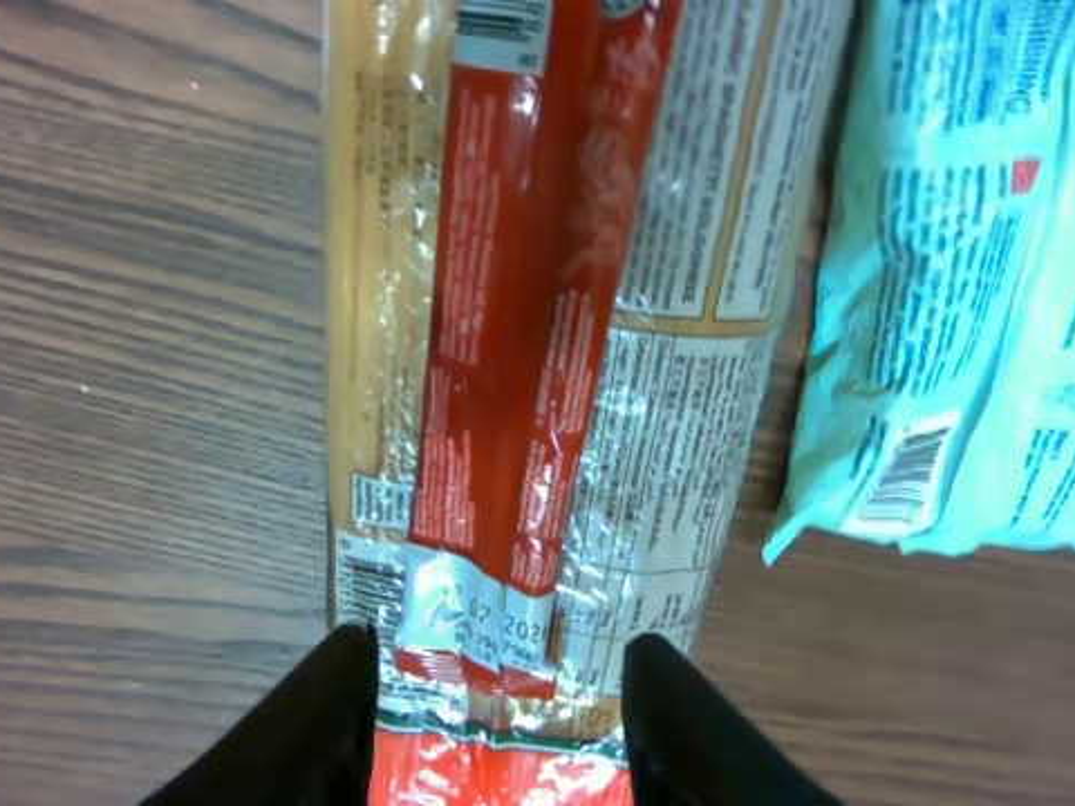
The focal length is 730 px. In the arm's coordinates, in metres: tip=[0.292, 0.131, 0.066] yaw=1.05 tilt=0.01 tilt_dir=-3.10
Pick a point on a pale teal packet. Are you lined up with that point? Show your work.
Pale teal packet: at (1024, 247)
Going straight down, the gripper lands at: (503, 530)
Gap right in the image ~ 0.086 m
Gap up in the image ~ 0.046 m
Image right, in the arm's axes = (cos(yaw), sin(yaw)) = (cos(1.05), sin(1.05)) = (0.498, 0.867)
Image up, in the arm's axes = (-sin(yaw), cos(yaw)) = (-0.867, 0.498)
Move = gap right * image right + gap up * image up = 0.086 * (0.498, 0.867) + 0.046 * (-0.867, 0.498) = (0.003, 0.097) m
New position = tip + move = (0.292, 0.131) + (0.003, 0.097) = (0.295, 0.228) m
Length of the move = sqrt(0.003**2 + 0.097**2) = 0.097 m
Lined up (within 0.02 m)? 0.097 >= 0.02, so no
